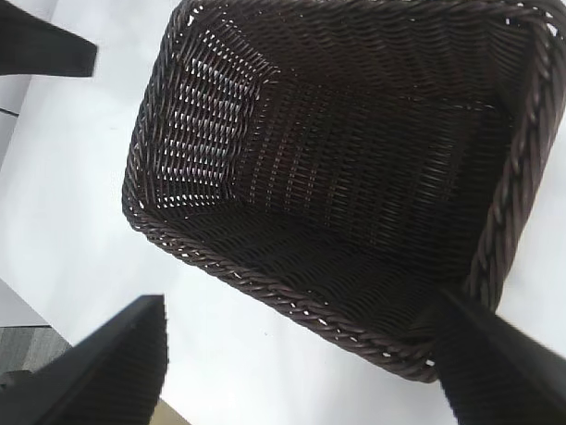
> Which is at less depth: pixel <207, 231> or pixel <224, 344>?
I'd say pixel <207, 231>.
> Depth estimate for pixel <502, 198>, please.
About 0.208 metres from the camera.
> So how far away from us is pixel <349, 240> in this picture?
It's roughly 0.356 metres from the lens.
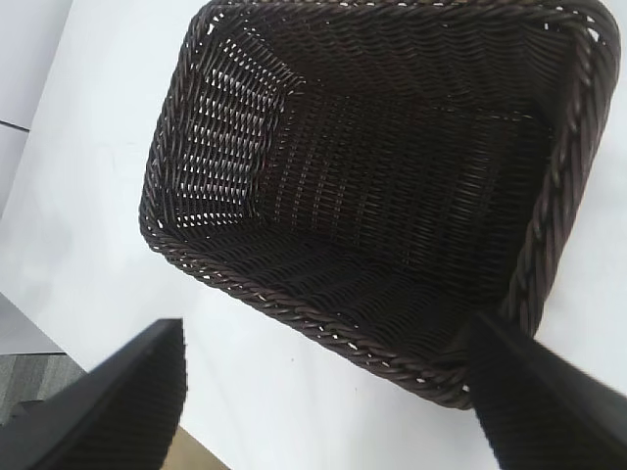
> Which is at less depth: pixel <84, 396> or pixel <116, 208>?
I'd say pixel <84, 396>.
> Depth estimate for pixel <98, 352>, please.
About 0.504 metres from the camera.
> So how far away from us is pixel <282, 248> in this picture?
It's roughly 0.370 metres from the lens.
